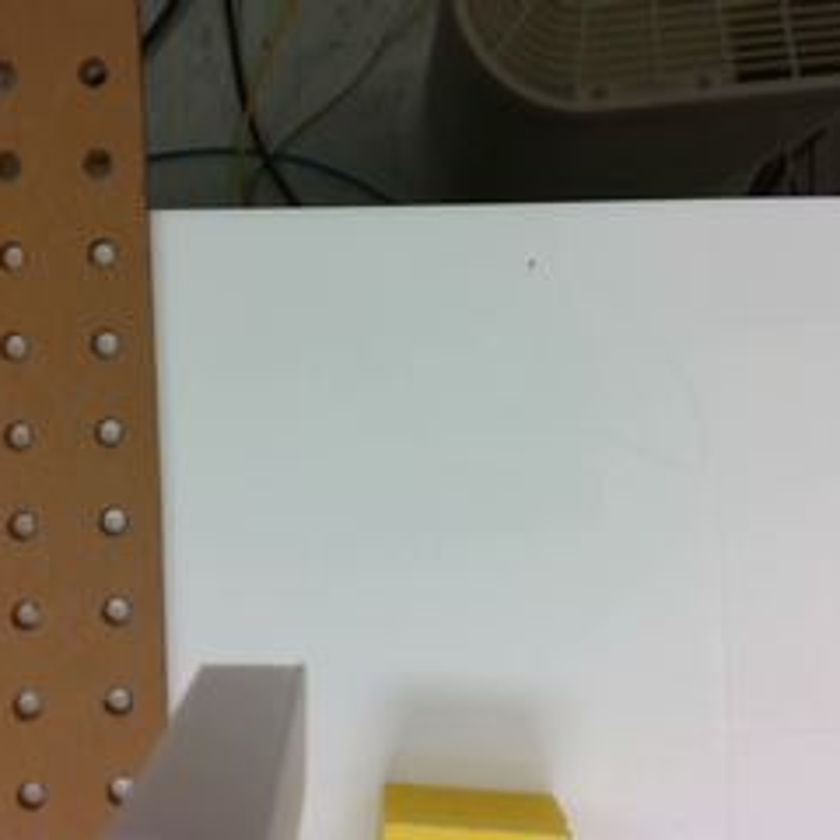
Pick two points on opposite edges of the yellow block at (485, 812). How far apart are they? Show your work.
Physical span ≈ 5.0 cm
Edges: (383, 812), (561, 812)
Span in pixels = 561 − 383 = 178 px
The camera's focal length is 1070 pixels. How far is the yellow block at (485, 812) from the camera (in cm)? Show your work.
Distance from the camera = focal length × physical span ÷ span in pixels = 1070 × 5.0 ÷ 178 = 30.1 cm
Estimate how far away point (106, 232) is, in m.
0.307
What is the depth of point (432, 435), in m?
0.307
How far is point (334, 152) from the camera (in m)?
1.095
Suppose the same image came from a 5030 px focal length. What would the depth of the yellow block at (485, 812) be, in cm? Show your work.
Distance from the camera = focal length × physical span ÷ span in pixels = 5030 × 5.0 ÷ 178 = 141.3 cm
